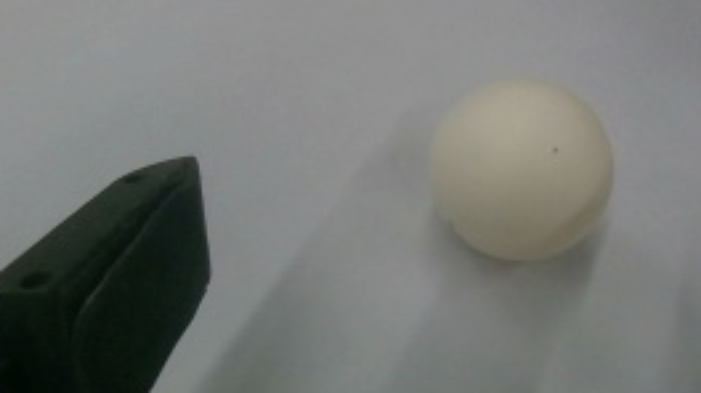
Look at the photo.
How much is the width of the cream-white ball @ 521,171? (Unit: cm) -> 3.7
